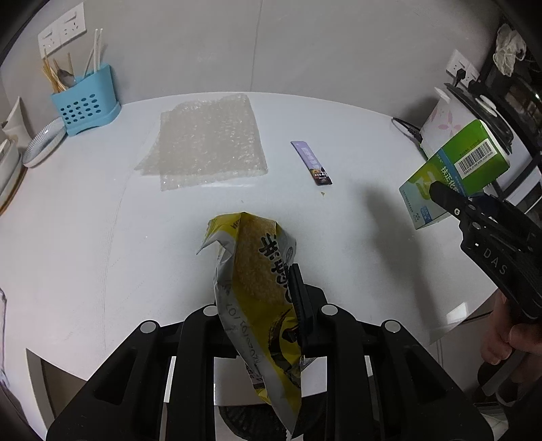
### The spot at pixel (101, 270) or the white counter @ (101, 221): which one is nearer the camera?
spot at pixel (101, 270)

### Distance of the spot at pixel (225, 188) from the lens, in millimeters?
270

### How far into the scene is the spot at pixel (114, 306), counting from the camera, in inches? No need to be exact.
7

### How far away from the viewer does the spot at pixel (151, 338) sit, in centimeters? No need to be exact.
6

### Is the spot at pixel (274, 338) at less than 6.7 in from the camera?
yep

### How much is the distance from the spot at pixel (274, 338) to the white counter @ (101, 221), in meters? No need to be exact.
0.28

